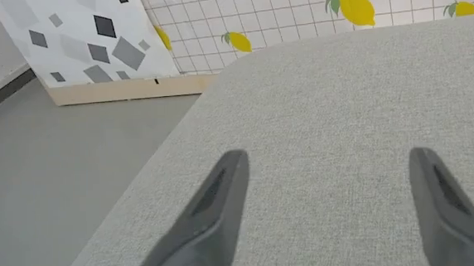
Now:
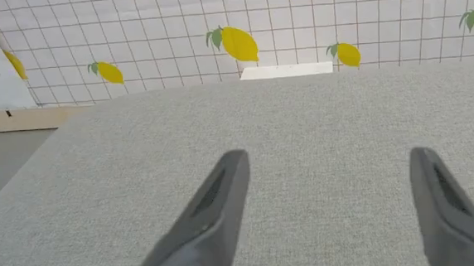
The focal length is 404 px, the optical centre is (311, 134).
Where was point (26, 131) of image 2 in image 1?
[170, 97]
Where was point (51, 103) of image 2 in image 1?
[191, 72]
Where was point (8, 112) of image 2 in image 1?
[156, 80]
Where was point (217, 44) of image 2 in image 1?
[335, 10]
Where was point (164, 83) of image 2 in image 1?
[286, 50]
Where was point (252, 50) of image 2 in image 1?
[368, 14]
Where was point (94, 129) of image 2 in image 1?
[254, 71]
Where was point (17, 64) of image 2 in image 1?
[164, 36]
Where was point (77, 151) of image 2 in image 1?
[244, 87]
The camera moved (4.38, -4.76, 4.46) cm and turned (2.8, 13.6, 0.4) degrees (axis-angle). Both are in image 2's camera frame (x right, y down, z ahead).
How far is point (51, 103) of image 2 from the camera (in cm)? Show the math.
Match in image 1: (191, 72)
Lens distortion: small
Corrected for the turn = (191, 72) rotated by (-2.8, -13.6, -0.4) degrees = (77, 88)
Disparity in x = 77 − 51 = 26 px
Pixels from centre = 77 − 311 = -234 px
Depth = (focal length × move right − pixels from centre × move ahead) / disparity = (404 × 4.38 − (-234) × 4.46) / 26 = (1769.52 − (-1043.64)) / 26 = 2813.16 / 26 = 108.2 cm
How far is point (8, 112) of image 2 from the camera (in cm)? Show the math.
Match in image 1: (156, 80)
Lens distortion: too large to triangulate
Depth ≈ 109.4 cm
